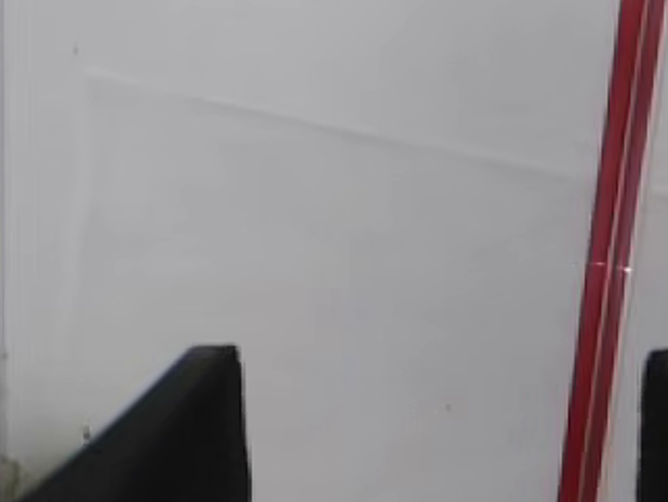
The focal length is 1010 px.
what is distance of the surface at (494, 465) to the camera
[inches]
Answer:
10.7 inches
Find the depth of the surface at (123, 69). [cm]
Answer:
25.6 centimeters
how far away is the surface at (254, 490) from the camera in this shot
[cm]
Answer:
28.7 centimeters
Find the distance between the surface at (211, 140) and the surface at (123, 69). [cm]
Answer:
2.7 centimeters
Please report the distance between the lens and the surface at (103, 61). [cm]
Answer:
25.6 centimeters
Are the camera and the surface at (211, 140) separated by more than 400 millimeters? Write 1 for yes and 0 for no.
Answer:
0
